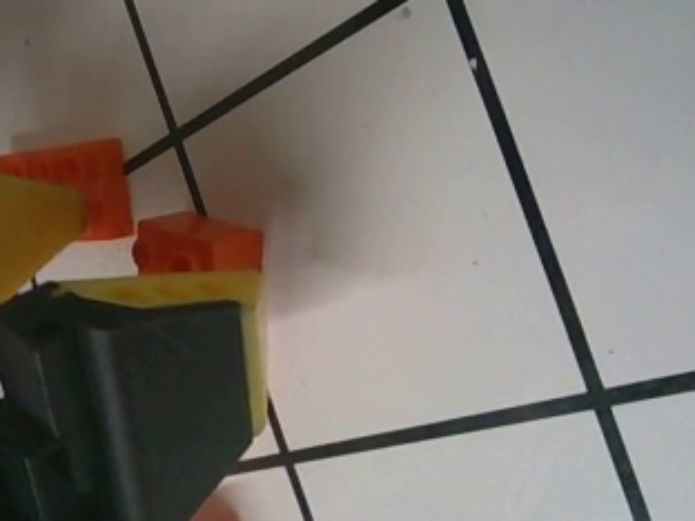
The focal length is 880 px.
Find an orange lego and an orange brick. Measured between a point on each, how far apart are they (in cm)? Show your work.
Orange lego: at (85, 165), depth ≈ 28.1 cm
Orange brick: at (179, 241), depth ≈ 24.2 cm
Offset across the image ≈ 4.4 cm
Depth offset = 28.1 - 24.2 = 3.9 cm
Total distance = √(offset across the image² + depth offset²) = √(4.4² + 3.9²) = 5.9 cm
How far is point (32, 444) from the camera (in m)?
0.166
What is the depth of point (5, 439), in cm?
16.8
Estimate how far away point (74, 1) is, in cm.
27.9
